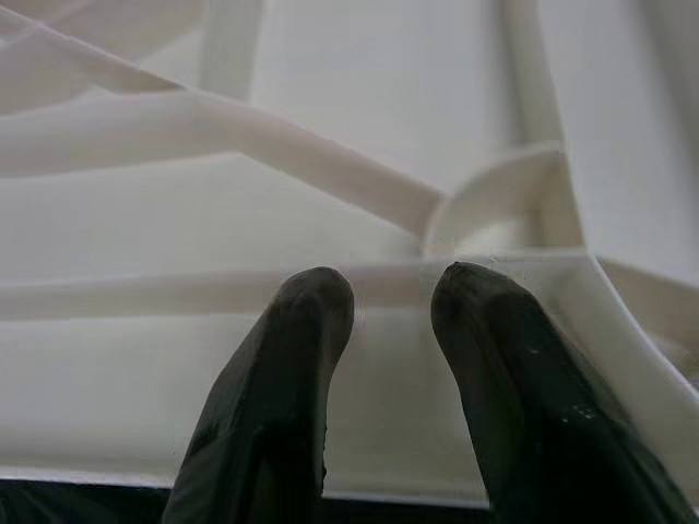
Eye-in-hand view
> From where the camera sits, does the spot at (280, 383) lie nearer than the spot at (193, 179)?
yes
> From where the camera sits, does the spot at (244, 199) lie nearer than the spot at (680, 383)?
no
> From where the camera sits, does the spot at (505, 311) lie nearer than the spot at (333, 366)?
yes
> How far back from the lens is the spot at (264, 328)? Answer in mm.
The depth is 73 mm.
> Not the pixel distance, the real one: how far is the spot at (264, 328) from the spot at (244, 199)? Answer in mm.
Roughly 78 mm in a straight line.
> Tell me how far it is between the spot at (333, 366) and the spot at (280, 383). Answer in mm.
The distance is about 30 mm.
